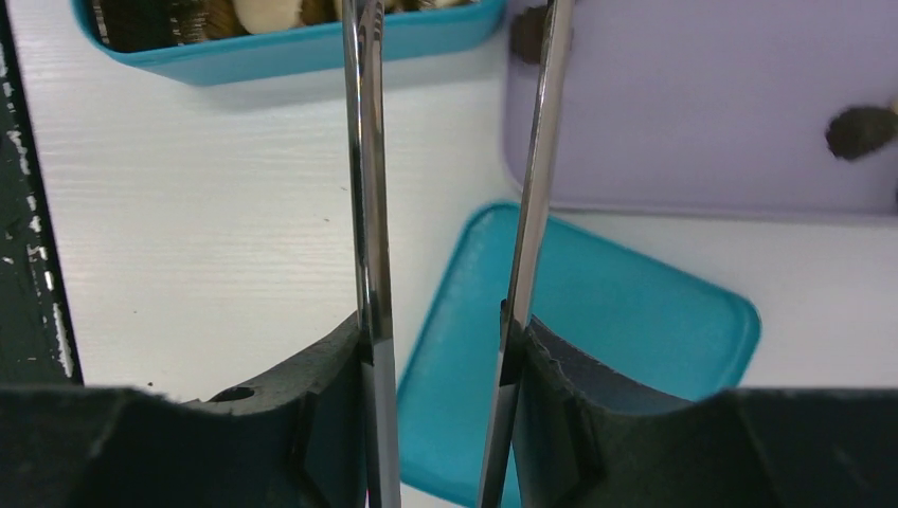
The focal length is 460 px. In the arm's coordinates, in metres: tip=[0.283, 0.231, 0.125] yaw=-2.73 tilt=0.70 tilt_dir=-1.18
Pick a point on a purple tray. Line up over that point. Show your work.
Purple tray: pixel (712, 82)
Spot straight below the gripper: (440, 247)
Error right in the picture ≈ 0.145 m
Error up in the picture ≈ 0.090 m
Picture right, in the arm's axes = (cos(yaw), sin(yaw)) = (cos(-2.73), sin(-2.73)) = (-0.916, -0.400)
Picture up, in the arm's axes = (-sin(yaw), cos(yaw)) = (0.400, -0.916)
Move = error right × picture right + error up × picture up = 0.145 × (-0.916, -0.400) + 0.090 × (0.400, -0.916) = (-0.097, -0.140) m
New position = tip + move = (0.283, 0.231) + (-0.097, -0.140) = (0.186, 0.091) m
Length of the move = √((-0.097)² + (-0.140)²) = 0.170 m
Already lined up (within 0.02 m)? 0.170 ≥ 0.02, so no
